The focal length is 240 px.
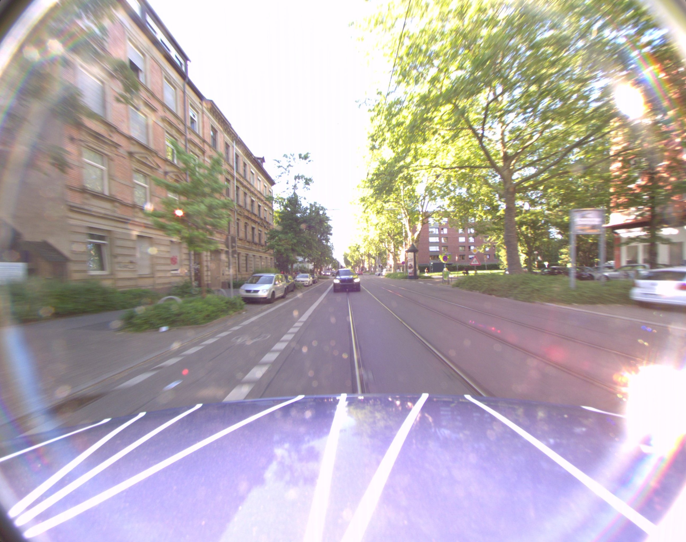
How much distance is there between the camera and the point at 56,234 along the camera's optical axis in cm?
936

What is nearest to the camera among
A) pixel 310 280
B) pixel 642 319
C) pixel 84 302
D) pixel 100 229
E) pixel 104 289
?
pixel 642 319

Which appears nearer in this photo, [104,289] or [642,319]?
[642,319]

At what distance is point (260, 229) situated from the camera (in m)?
30.5

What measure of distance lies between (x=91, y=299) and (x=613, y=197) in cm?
2873

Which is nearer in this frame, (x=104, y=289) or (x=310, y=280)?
(x=104, y=289)

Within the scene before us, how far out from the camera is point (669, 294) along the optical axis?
24.9 feet

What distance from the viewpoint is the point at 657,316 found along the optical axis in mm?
7610

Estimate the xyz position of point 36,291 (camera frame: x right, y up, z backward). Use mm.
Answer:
(-9457, -548, -7394)

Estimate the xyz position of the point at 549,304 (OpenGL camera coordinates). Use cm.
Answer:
(873, -130, -1026)

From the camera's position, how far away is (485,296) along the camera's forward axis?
13.7 metres

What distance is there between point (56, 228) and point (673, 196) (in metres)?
30.0

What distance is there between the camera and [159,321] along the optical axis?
22.6 feet

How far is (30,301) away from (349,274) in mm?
15125

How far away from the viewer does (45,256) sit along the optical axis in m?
8.96

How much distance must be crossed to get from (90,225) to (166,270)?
4.67m

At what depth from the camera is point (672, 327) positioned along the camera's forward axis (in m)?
6.56

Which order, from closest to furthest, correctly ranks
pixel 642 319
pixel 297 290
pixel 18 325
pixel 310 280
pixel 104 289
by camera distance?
pixel 18 325 → pixel 642 319 → pixel 104 289 → pixel 297 290 → pixel 310 280

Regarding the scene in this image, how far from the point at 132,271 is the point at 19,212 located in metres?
4.05

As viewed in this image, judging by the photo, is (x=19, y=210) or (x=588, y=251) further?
(x=588, y=251)

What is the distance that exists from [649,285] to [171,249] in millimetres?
22514

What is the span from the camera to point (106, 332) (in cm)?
685

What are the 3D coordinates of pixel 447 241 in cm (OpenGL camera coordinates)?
(3429, 1056, -7983)
